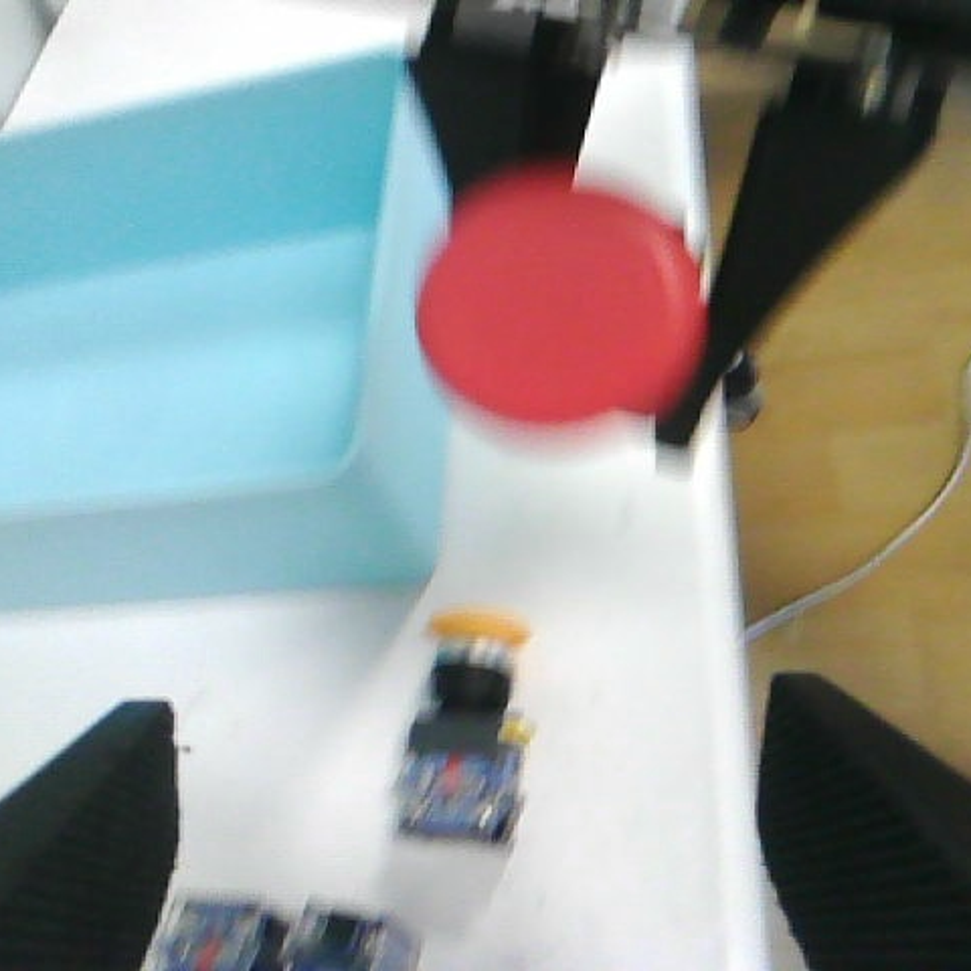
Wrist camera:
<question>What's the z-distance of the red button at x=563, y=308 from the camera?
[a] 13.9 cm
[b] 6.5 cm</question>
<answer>[a]</answer>
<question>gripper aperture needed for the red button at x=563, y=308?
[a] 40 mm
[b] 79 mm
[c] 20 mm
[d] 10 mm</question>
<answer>[a]</answer>
